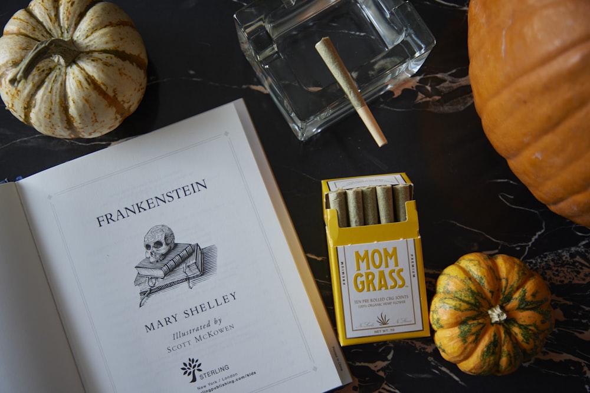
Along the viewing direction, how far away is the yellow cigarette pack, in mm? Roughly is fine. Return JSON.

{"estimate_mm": 345}

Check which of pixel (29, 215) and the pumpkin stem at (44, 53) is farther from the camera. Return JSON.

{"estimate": "pixel (29, 215)"}

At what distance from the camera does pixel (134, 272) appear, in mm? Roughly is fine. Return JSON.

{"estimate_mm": 376}

